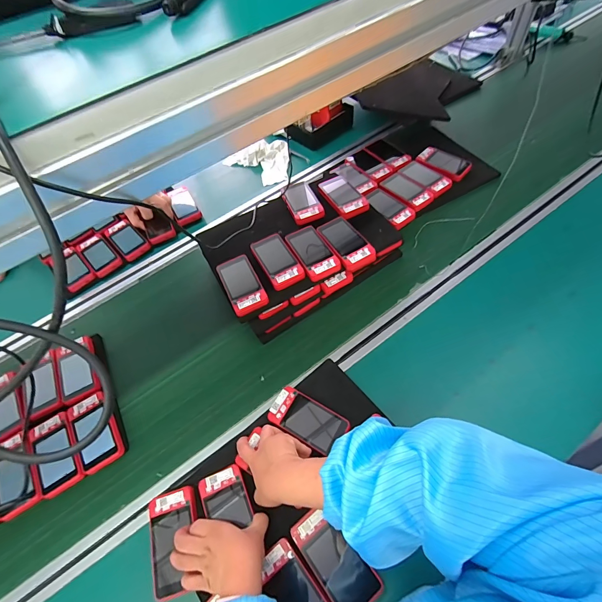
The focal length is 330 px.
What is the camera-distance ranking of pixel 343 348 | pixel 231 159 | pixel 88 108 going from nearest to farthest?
pixel 88 108, pixel 343 348, pixel 231 159

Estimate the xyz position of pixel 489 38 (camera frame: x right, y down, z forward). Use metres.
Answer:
(0.592, -0.823, 1.050)

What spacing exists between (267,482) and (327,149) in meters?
0.813

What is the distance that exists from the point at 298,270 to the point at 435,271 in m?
0.282

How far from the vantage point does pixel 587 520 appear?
0.608 feet

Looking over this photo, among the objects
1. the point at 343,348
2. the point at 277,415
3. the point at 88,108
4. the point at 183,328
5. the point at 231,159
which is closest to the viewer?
the point at 88,108

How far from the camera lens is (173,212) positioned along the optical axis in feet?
2.588

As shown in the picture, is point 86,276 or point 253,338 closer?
point 253,338

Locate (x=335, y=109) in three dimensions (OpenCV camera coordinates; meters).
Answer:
(0.093, -0.513, 0.898)

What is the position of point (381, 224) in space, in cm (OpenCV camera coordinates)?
(15.9, -15.3, 66.5)

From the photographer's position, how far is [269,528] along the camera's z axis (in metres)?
0.455

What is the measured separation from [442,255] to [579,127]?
0.437 m

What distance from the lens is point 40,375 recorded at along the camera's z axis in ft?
1.980

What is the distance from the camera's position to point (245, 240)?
67.0 cm

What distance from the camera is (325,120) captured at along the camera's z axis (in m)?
0.901

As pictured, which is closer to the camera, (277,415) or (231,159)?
(277,415)

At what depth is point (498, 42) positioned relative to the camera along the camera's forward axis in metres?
1.013

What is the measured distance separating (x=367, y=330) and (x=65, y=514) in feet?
1.873

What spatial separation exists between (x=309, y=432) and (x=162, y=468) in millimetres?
412

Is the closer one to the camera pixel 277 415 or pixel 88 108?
pixel 88 108

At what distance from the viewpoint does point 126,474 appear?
0.540 meters

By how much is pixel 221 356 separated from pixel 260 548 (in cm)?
31.9

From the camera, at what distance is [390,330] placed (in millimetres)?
616
